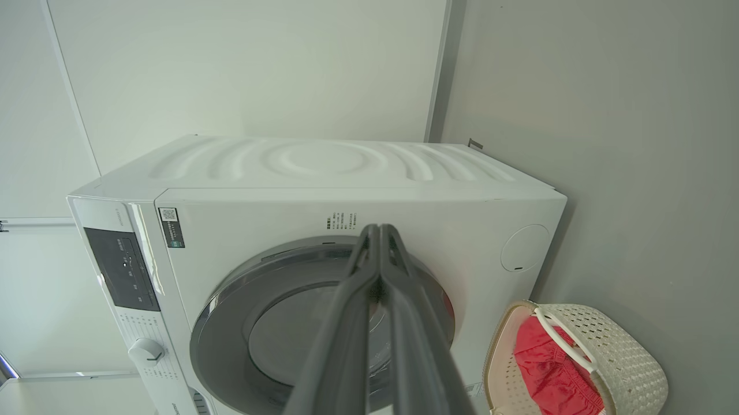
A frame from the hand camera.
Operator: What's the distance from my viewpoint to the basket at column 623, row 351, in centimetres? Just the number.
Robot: 38.5
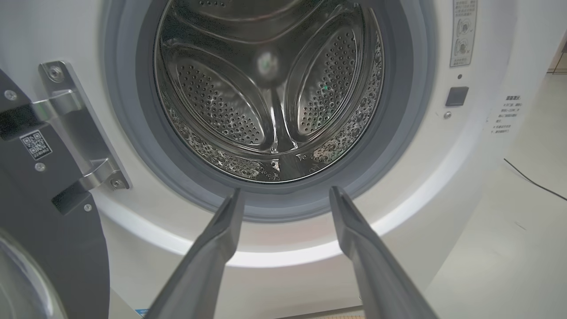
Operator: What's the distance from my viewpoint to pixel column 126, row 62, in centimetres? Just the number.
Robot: 19.3
